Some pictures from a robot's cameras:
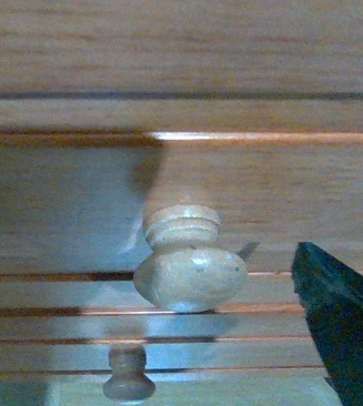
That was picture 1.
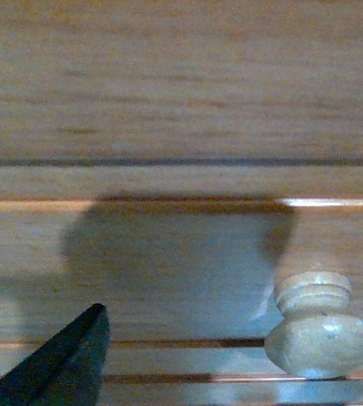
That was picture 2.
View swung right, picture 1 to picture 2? No.
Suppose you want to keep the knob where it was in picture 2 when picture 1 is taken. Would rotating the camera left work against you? No.
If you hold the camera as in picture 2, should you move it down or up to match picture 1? Down.
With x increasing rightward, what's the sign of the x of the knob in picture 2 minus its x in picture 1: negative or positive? Positive.
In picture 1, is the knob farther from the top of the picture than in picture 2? No.
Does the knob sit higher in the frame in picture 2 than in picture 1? No.
